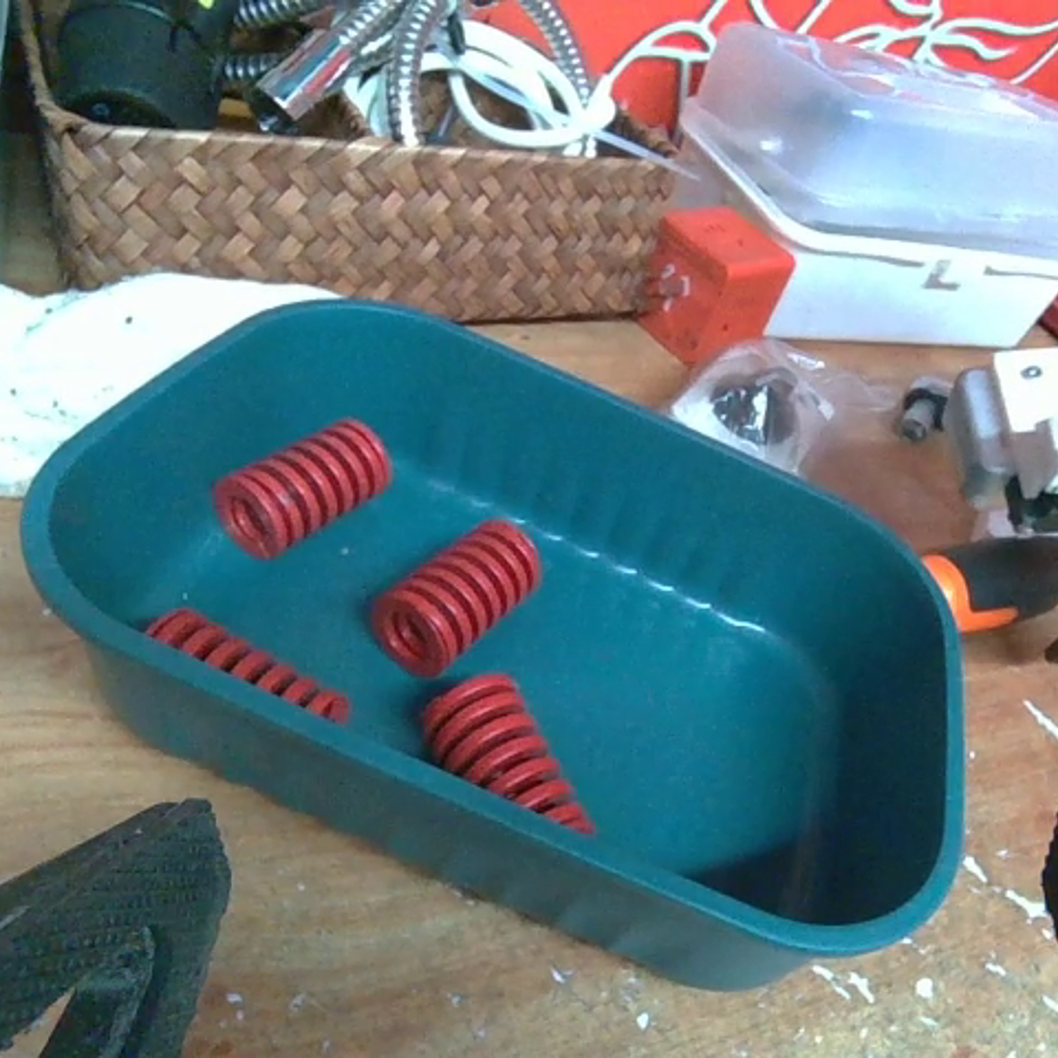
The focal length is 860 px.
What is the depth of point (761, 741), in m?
0.293
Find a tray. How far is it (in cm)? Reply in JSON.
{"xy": [732, 660], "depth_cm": 31.5}
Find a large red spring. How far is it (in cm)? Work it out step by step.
Location: (276, 501)
Edges: (225, 528), (384, 448)
Size in the image = sqrt((384 - 225)**2 + (528 - 448)**2) = 178 px
Real size ~ 5.8 cm
Depth = focal length * real size / size in the image = 860 * 5.8 / 178 = 28.0 cm
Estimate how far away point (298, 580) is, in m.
0.280
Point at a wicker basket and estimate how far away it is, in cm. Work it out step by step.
Location: (459, 232)
Edges: (43, 135), (636, 299)
Size in the image = sqrt((636 - 43)**2 + (299 - 135)**2) = 615 px
Real size ~ 25.4 cm
Depth = focal length * real size / size in the image = 860 * 25.4 / 615 = 35.5 cm
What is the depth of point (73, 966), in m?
0.071
